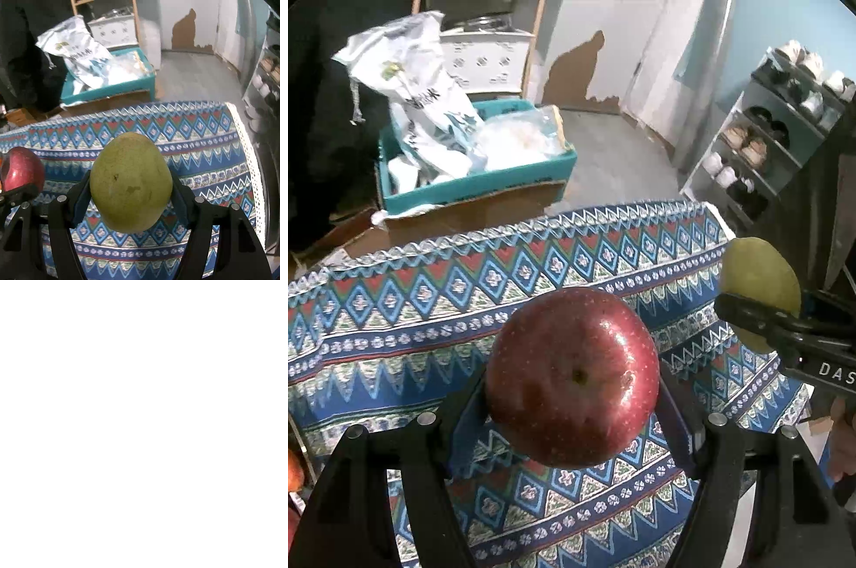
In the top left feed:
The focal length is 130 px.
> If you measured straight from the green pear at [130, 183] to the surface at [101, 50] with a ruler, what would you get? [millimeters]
Roughly 610 mm.
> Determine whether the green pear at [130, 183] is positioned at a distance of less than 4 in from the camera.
Yep.
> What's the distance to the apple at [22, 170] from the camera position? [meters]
Roughly 0.10 m.
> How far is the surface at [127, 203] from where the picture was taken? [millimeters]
Roughly 72 mm.
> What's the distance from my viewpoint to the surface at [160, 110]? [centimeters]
Roughly 30 cm.
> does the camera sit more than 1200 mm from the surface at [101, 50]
Nope.
